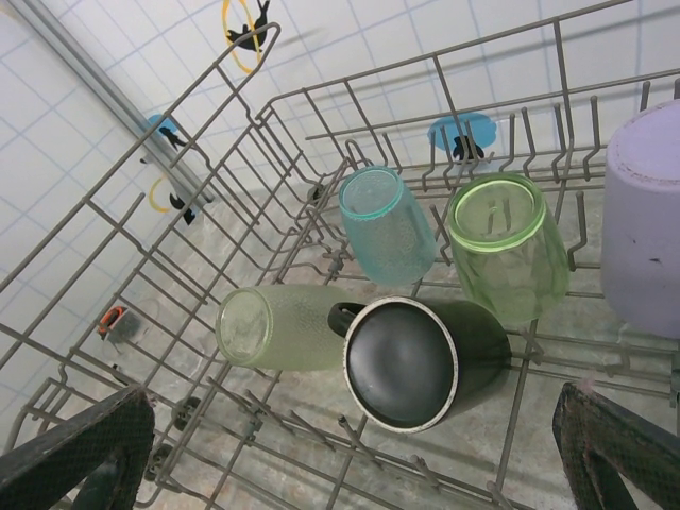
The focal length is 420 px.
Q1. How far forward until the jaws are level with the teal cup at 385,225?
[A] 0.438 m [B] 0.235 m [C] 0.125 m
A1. B

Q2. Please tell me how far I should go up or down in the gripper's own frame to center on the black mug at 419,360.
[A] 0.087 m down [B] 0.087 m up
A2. A

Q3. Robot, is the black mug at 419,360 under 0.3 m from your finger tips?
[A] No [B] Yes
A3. B

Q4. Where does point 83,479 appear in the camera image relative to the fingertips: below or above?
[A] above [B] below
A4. B

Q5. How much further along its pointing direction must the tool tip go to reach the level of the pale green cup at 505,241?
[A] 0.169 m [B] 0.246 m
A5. A

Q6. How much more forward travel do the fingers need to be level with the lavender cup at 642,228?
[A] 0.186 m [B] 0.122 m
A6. B

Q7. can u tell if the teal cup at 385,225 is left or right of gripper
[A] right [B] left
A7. A

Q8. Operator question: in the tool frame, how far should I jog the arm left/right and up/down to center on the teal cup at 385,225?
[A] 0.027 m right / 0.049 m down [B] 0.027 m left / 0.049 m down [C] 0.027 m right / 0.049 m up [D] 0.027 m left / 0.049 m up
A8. A

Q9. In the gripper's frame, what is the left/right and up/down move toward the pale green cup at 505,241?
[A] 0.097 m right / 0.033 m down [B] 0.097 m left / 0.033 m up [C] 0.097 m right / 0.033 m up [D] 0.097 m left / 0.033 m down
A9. A

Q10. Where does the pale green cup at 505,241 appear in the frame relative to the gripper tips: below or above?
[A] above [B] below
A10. A

